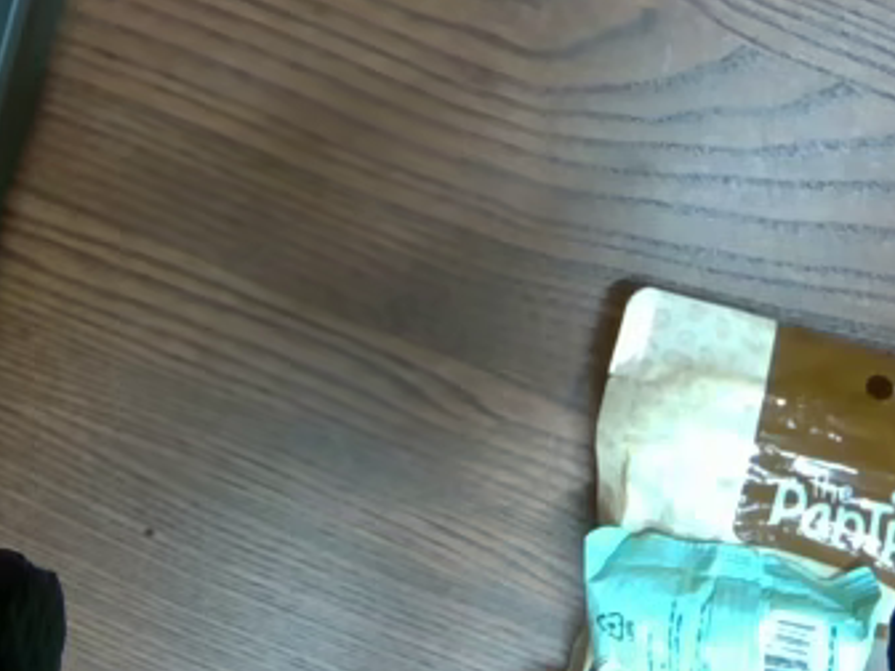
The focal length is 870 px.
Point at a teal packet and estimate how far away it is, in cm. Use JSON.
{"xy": [731, 637], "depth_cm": 23.6}
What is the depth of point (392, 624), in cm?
29.5
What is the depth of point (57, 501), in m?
0.296
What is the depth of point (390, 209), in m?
0.271
